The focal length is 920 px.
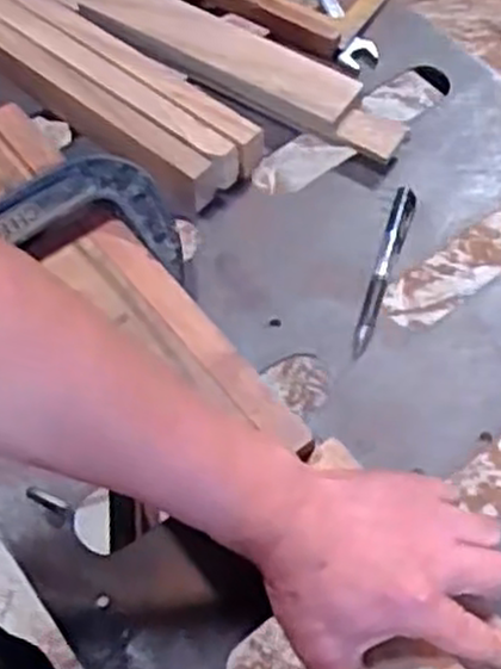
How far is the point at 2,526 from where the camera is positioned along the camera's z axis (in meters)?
0.556

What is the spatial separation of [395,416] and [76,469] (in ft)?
0.763

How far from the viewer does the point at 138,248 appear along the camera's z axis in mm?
602

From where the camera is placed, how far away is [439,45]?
0.720m

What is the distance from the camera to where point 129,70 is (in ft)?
2.234

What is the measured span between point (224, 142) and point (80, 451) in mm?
307

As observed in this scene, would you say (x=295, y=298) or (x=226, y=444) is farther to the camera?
(x=295, y=298)

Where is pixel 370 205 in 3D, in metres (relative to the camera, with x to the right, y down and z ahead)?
(0.087, -0.093, 0.663)

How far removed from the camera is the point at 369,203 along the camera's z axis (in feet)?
2.182

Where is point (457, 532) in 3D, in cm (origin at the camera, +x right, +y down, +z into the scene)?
(10.8, 10.4, 48.3)

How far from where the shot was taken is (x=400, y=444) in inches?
22.54

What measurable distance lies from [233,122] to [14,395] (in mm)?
329

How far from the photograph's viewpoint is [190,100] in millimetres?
669

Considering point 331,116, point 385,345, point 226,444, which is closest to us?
point 226,444

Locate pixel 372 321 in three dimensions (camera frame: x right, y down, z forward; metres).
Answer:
(0.082, -0.009, 0.616)

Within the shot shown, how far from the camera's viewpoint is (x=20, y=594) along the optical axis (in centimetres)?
132.1

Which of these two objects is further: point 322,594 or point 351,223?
point 351,223

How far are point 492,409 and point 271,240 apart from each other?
0.631ft

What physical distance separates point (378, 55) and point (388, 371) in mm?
279

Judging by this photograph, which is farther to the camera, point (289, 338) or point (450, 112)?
point (450, 112)

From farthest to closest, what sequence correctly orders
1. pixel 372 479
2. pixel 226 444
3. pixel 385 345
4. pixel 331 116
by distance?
pixel 331 116 > pixel 385 345 > pixel 372 479 > pixel 226 444

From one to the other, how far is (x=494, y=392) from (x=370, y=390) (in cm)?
8.0

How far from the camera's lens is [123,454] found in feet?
1.363
